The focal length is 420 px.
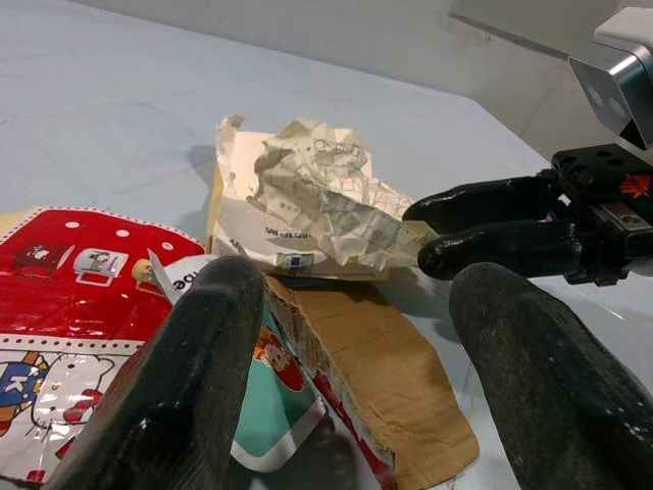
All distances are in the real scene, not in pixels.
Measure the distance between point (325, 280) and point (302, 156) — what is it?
0.220 feet

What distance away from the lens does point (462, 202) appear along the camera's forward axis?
229 mm

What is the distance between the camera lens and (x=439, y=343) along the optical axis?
22.0 centimetres

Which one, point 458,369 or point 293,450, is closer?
point 293,450

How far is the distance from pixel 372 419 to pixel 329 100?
1.423ft

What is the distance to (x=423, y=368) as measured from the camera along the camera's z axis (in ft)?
0.619

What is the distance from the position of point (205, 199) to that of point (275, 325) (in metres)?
0.124

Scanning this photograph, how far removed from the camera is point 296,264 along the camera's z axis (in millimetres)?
209

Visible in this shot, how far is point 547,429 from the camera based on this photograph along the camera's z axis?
64mm

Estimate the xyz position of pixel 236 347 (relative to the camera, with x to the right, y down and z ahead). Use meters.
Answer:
(-0.017, 0.019, 0.075)

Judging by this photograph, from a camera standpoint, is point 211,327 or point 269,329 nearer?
point 211,327

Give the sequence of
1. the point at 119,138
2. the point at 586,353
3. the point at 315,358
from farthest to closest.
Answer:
the point at 119,138, the point at 315,358, the point at 586,353

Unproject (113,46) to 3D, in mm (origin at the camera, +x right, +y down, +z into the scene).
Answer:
(-240, -220, 454)

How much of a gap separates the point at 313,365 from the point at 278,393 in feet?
0.076

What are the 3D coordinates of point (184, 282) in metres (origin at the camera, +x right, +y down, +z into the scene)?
(-0.056, 0.014, 0.158)

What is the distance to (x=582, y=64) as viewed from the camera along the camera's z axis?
17.4 cm

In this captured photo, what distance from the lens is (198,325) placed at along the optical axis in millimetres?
66

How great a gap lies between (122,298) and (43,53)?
35.5 centimetres

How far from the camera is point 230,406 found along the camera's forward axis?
0.074 metres

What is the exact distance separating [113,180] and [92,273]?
0.113 meters

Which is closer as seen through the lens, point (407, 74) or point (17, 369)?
point (17, 369)

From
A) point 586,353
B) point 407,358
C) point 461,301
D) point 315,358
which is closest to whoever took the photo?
point 586,353

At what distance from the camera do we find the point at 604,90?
0.168 m
